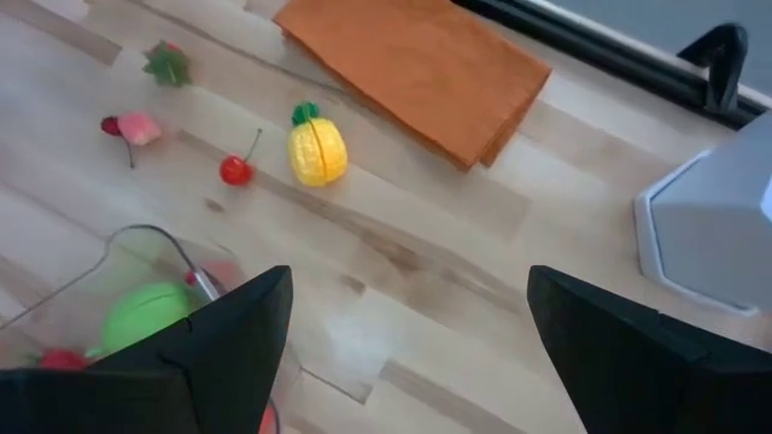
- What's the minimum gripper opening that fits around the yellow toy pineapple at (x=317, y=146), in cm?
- 4.4 cm
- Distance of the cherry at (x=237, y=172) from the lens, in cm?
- 34.0 cm
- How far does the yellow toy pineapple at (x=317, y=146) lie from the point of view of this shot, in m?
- 0.314 m
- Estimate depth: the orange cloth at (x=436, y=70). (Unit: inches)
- 14.0 in
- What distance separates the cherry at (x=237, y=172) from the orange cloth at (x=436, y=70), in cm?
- 19.8 cm
